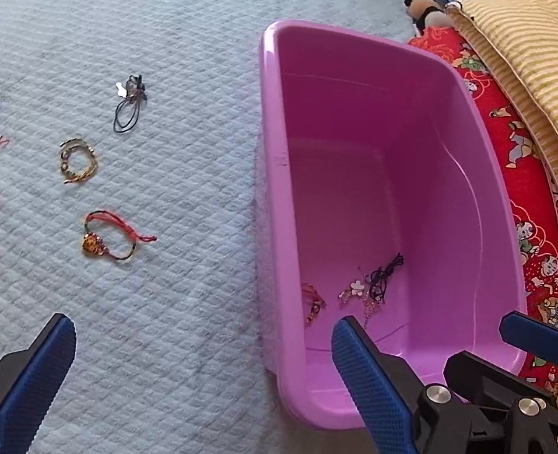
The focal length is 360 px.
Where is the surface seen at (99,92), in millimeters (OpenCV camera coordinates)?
(-243, -191, 429)

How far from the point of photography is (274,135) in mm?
262

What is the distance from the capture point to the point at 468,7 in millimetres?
380

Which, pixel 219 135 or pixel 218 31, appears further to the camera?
pixel 218 31

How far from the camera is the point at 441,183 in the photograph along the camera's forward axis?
1.342ft

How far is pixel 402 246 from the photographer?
473 millimetres

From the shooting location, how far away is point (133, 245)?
0.374 metres

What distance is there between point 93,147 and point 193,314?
247 millimetres

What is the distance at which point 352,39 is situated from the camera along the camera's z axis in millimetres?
336

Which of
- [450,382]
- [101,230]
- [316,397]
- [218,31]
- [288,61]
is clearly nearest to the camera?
[450,382]

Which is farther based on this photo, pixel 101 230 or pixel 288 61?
pixel 101 230

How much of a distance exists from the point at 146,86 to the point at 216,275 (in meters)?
0.286

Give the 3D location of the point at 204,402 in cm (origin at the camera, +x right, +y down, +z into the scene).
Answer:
(-7.3, 19.0, 34.8)

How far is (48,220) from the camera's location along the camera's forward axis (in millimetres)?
357

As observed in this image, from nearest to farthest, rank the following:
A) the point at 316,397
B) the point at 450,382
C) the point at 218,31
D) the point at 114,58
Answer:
the point at 450,382 < the point at 316,397 < the point at 114,58 < the point at 218,31

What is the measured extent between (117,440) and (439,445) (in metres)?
0.367

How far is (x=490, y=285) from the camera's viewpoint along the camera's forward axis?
12.77 inches

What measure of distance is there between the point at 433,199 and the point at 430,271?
88 mm

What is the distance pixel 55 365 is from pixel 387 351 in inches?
16.34

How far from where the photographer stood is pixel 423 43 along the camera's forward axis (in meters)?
0.468

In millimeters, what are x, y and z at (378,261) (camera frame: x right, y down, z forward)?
(134, 45, 462)

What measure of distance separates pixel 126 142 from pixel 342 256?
12.25 inches

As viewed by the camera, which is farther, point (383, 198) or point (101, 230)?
point (383, 198)
